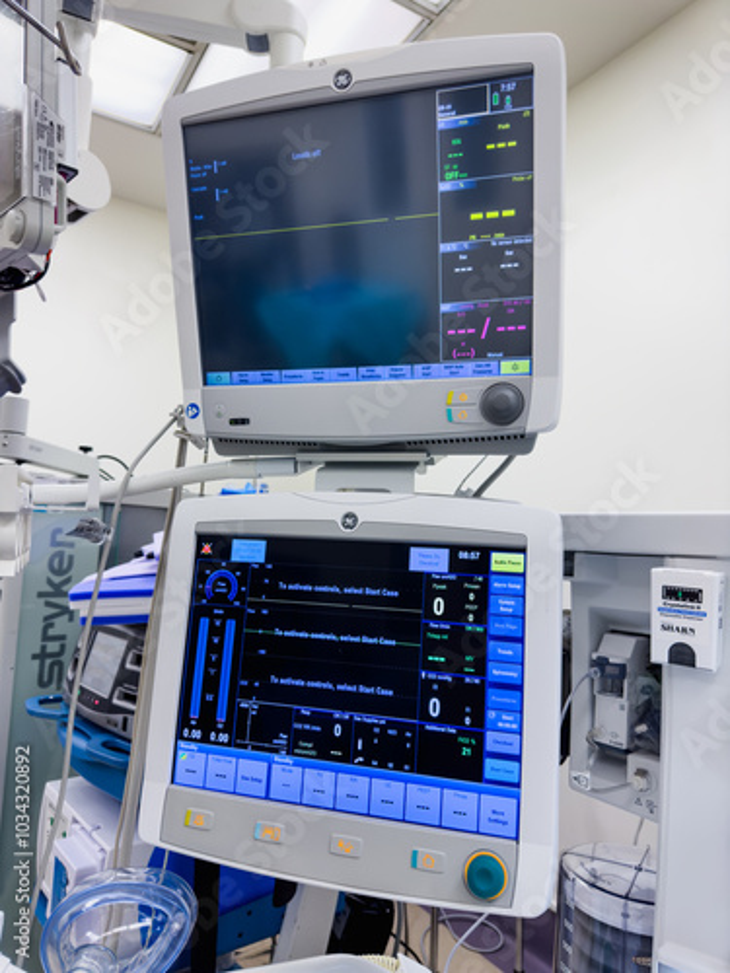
What's the distance from my viewpoint to the grey monitor casing near (x=378, y=397), in mm?
Answer:
~716 millimetres
Estimate depth: the monitor bezel near (x=370, y=829). Answer in mm.
Answer:
~625 millimetres
How far is the patient monitor near (x=374, y=250) away from the spot at (x=164, y=804), in mm?
Answer:
~476 millimetres
Can you measure the grey monitor casing near (x=378, y=397) to the monitor bezel near (x=370, y=829), in mm?
Answer:
~335 millimetres
Please report the distance between the lens and the patient monitor near (x=374, y=250). Answer in mm.
Answer:
~714 millimetres
